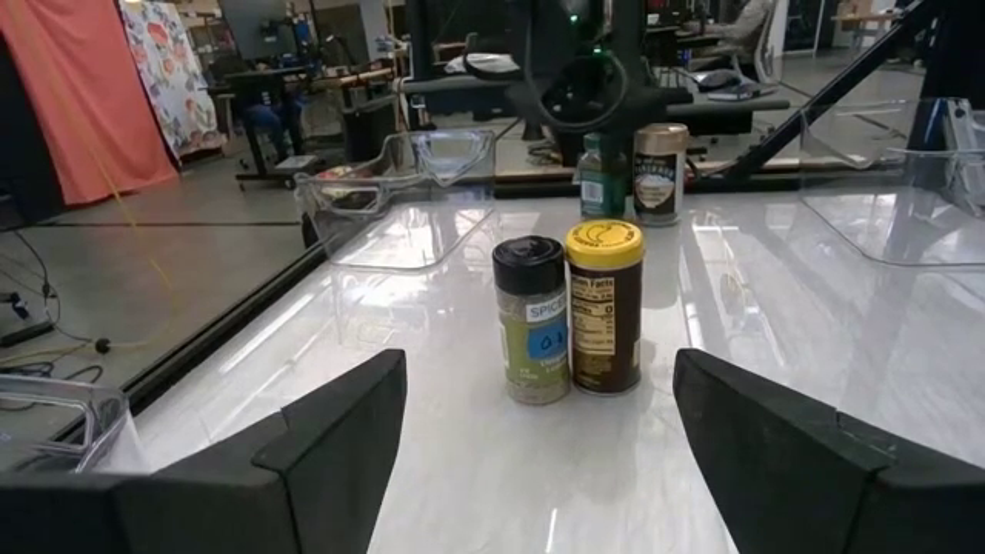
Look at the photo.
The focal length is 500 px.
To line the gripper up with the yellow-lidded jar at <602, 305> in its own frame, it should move 2.1 inches to the right and 2.5 inches down.
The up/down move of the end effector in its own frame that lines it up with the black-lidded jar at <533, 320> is 2.8 inches down.
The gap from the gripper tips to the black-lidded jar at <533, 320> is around 7.8 inches.
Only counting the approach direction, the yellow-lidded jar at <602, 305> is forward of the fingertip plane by 7.4 inches.
